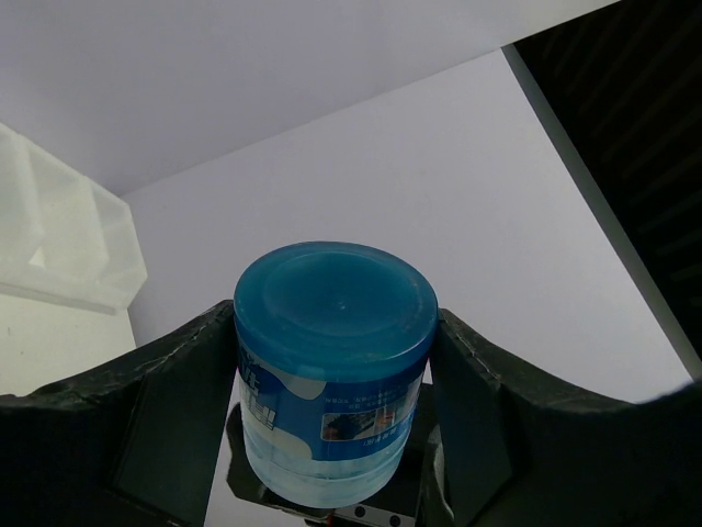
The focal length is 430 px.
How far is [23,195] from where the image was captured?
0.491 metres

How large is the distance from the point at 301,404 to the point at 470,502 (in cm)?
4.8

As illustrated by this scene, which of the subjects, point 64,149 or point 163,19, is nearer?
point 163,19

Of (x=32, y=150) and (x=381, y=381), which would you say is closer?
(x=381, y=381)

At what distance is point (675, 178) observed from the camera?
2.514m

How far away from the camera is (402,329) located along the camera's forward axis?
12.1 cm

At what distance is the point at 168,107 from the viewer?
70.8 centimetres

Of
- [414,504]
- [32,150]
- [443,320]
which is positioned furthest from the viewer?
[32,150]

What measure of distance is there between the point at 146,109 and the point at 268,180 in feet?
0.823

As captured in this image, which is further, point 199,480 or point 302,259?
point 302,259

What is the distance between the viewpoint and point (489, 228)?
0.791 metres

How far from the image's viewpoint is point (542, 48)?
3.438 m

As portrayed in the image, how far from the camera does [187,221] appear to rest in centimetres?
85.4

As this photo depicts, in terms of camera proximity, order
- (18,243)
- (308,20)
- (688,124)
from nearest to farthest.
(18,243) < (308,20) < (688,124)

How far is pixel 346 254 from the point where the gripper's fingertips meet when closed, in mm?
22

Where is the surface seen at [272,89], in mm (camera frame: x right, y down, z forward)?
(-138, -313, 755)

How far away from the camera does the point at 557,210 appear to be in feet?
2.587

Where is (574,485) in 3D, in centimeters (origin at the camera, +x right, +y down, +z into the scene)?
(3.1, 3.0, 5.8)

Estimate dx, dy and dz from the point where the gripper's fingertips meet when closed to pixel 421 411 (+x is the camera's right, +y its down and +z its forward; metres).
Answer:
(0.052, 0.076, 0.130)

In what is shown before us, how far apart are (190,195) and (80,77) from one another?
30.0 centimetres

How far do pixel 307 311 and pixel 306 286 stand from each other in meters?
0.012

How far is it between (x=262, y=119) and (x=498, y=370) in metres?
0.817

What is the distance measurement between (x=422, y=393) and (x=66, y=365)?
0.510 meters

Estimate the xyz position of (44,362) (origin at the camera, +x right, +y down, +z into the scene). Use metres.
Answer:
(-0.381, 0.118, 0.529)

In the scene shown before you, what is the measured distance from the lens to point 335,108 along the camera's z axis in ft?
2.838

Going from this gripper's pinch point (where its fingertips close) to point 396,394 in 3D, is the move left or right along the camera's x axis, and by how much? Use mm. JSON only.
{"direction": "right", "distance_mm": 19}

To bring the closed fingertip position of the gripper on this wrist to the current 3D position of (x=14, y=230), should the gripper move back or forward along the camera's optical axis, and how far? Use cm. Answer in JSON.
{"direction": "forward", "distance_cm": 33.4}
